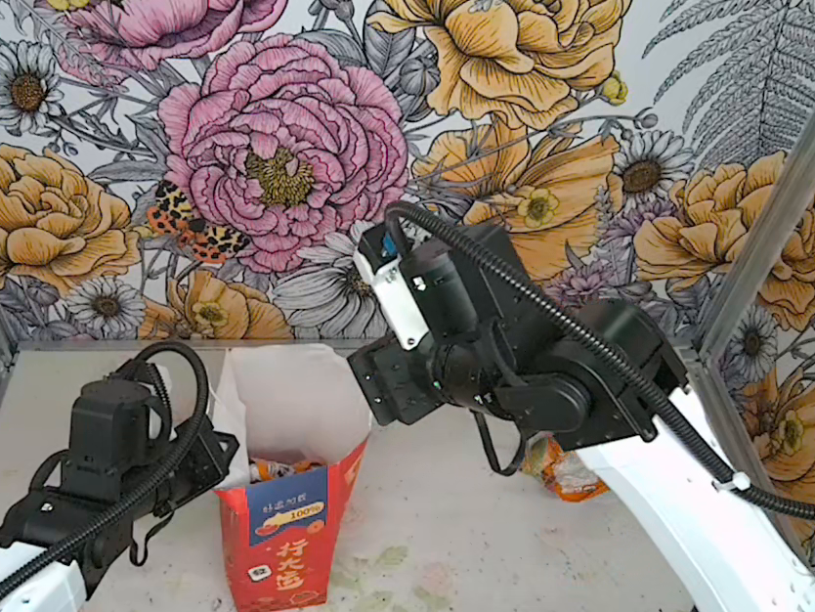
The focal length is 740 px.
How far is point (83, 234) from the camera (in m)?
1.108
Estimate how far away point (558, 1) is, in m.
0.874
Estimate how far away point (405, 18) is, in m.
0.886
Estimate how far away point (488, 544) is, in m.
1.007
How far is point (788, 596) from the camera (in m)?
0.444
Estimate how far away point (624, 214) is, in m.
1.091
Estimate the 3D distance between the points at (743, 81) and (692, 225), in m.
0.218
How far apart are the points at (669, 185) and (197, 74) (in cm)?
66.9
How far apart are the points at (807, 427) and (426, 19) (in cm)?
75.8
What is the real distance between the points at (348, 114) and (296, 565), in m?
0.583
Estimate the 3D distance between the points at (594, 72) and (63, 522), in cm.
83.1
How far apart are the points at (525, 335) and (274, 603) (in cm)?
55.5
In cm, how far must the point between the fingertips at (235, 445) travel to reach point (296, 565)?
16.4
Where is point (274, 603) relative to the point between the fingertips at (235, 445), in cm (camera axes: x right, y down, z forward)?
3.5, 19.6, 9.8
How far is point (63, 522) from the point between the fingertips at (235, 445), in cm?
26.8
